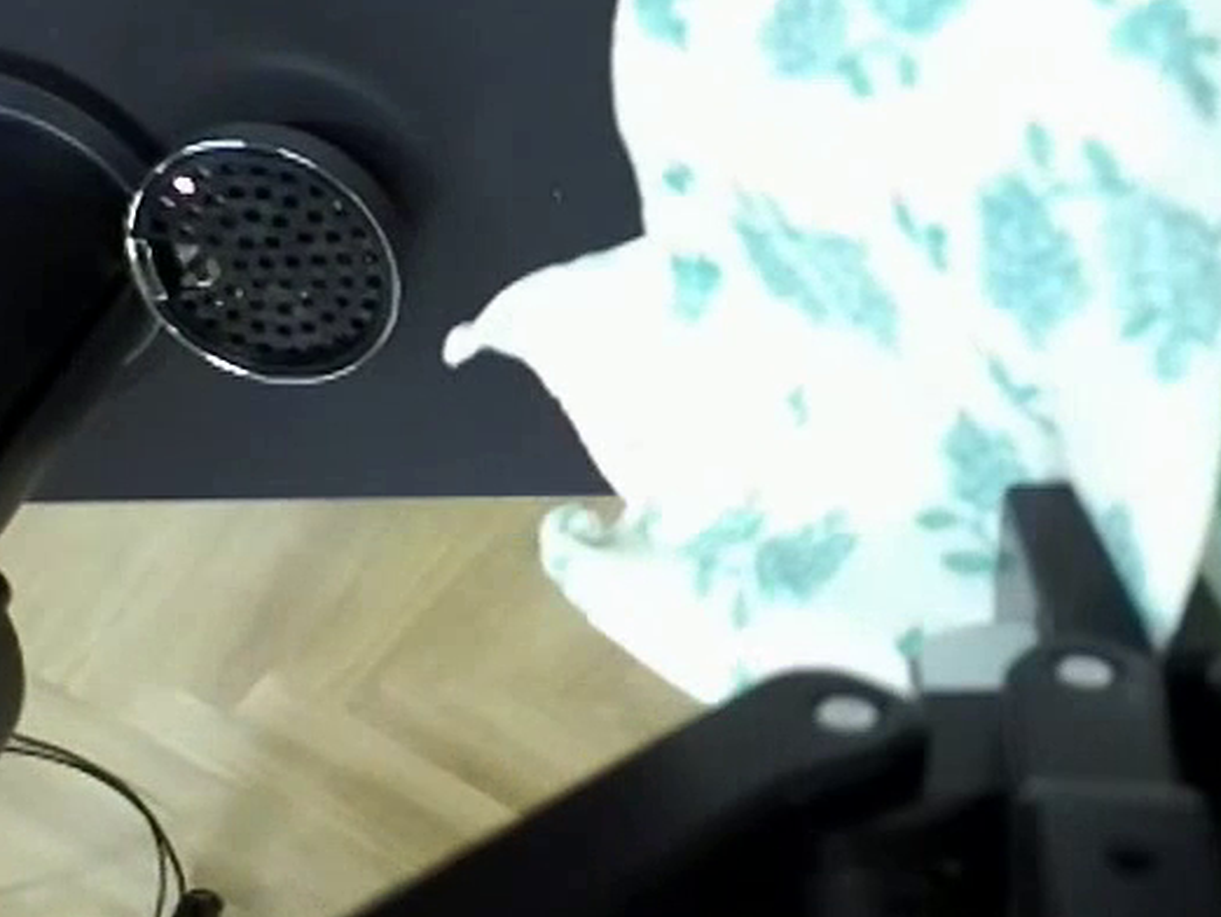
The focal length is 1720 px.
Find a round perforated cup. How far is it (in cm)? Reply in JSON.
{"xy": [260, 218], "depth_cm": 55.0}
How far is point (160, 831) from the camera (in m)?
1.91
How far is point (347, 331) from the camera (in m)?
0.57
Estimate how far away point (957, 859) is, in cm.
12.3
